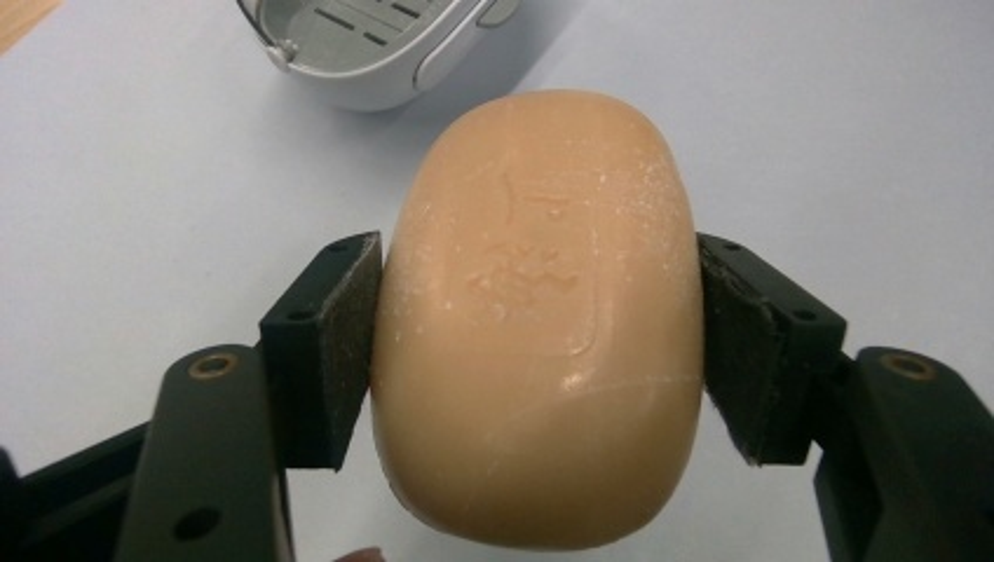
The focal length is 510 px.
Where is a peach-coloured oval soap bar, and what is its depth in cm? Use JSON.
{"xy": [540, 347], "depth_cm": 7.6}
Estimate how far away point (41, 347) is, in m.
0.206
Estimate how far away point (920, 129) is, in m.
0.217
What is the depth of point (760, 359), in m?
0.077
